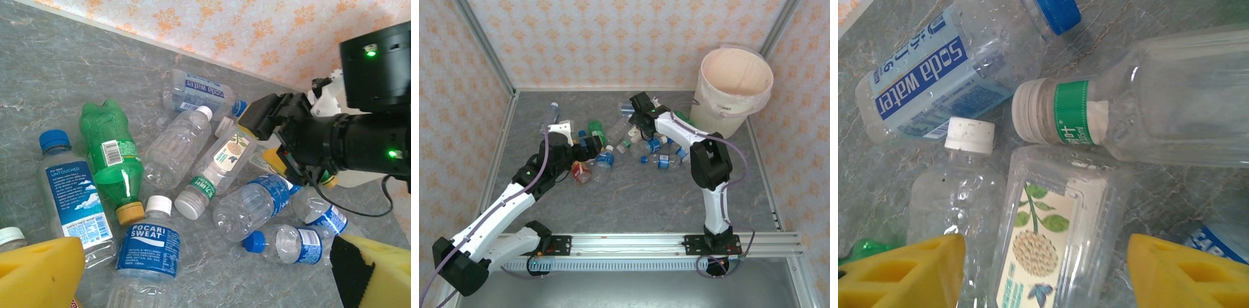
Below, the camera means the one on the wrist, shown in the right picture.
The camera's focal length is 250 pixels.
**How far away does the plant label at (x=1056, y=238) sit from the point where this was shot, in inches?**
Approximately 4.4 in.

